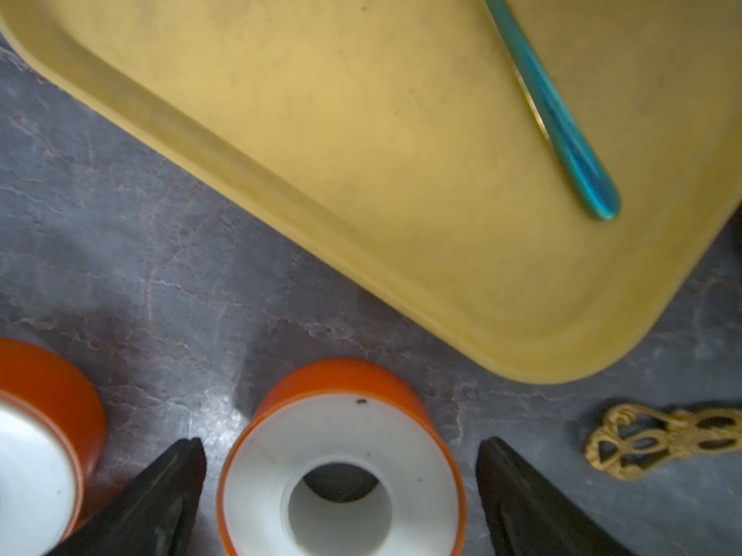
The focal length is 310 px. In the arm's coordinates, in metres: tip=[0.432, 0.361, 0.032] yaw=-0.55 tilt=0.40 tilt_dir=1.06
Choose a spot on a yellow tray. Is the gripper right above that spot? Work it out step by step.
Yellow tray: at (386, 192)
Going straight down, the gripper lands at: (341, 454)
Gap right in the image ≈ 0.014 m
Gap up in the image ≈ 0.075 m
Image right, in the arm's axes = (cos(yaw), sin(yaw)) = (cos(-0.55), sin(-0.55)) = (0.853, -0.523)
Image up, in the arm's axes = (-sin(yaw), cos(yaw)) = (0.523, 0.853)
Move = gap right * image right + gap up * image up = 0.014 * (0.853, -0.523) + 0.075 * (0.523, 0.853) = (0.051, 0.057) m
Goal = tip + move = (0.432, 0.361) + (0.051, 0.057) = (0.483, 0.418) m
Distance to move = sqrt(0.051^2 + 0.057^2) = 0.076 m
Lined up (within 0.02 m)? 0.076 >= 0.02, so no
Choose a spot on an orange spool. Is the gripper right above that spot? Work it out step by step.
Orange spool: at (336, 419)
Going straight down, the gripper lands at: (341, 454)
Gap right in the image ≈ -0.001 m
Gap up in the image ≈ 0.012 m
Image right, in the arm's axes = (cos(yaw), sin(yaw)) = (cos(-0.55), sin(-0.55)) = (0.853, -0.523)
Image up, in the arm's axes = (-sin(yaw), cos(yaw)) = (0.523, 0.853)
Move = gap right * image right + gap up * image up = -0.001 * (0.853, -0.523) + 0.012 * (0.523, 0.853) = (0.005, 0.011) m
Goal = tip + move = (0.432, 0.361) + (0.005, 0.011) = (0.437, 0.372) m
Distance to move = sqrt(0.005^2 + 0.011^2) = 0.012 m
Lined up (within 0.02 m)? 0.012 < 0.02, so yes
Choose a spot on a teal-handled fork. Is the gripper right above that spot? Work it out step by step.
Teal-handled fork: at (564, 120)
Going straight down, the gripper lands at: (341, 454)
Gap right in the image ≈ 0.068 m
Gap up in the image ≈ 0.097 m
Image right, in the arm's axes = (cos(yaw), sin(yaw)) = (cos(-0.55), sin(-0.55)) = (0.853, -0.523)
Image up, in the arm's axes = (-sin(yaw), cos(yaw)) = (0.523, 0.853)
Move = gap right * image right + gap up * image up = 0.068 * (0.853, -0.523) + 0.097 * (0.523, 0.853) = (0.109, 0.047) m
Goal = tip + move = (0.432, 0.361) + (0.109, 0.047) = (0.541, 0.408) m
Distance to move = sqrt(0.109^2 + 0.047^2) = 0.119 m
Lined up (within 0.02 m)? 0.119 >= 0.02, so no
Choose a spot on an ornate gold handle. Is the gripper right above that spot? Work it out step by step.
Ornate gold handle: at (675, 432)
Going straight down, the gripper lands at: (341, 454)
Gap right in the image ≈ 0.114 m
Gap up in the image ≈ 0.001 m
Image right, in the arm's axes = (cos(yaw), sin(yaw)) = (cos(-0.55), sin(-0.55)) = (0.853, -0.523)
Image up, in the arm's axes = (-sin(yaw), cos(yaw)) = (0.523, 0.853)
Move = gap right * image right + gap up * image up = 0.114 * (0.853, -0.523) + 0.001 * (0.523, 0.853) = (0.098, -0.059) m
Goal = tip + move = (0.432, 0.361) + (0.098, -0.059) = (0.530, 0.302) m
Distance to move = sqrt(0.098^2 + (-0.059)^2) = 0.114 m
Lined up (within 0.02 m)? 0.114 >= 0.02, so no
